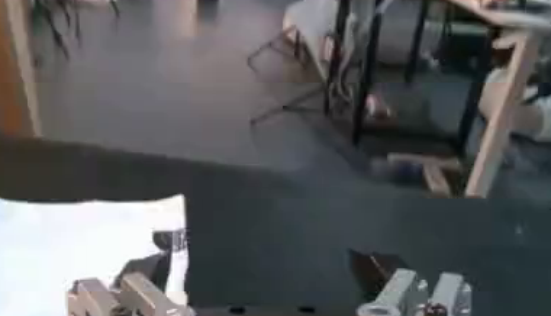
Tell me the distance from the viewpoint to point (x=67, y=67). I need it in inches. 120.0in.
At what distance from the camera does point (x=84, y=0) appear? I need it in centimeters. 461.0cm.
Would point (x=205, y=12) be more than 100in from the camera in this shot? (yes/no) Yes.
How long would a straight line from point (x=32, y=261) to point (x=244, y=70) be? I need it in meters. 3.021m.
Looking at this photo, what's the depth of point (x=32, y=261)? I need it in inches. 13.2in.
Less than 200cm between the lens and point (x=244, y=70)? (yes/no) No.
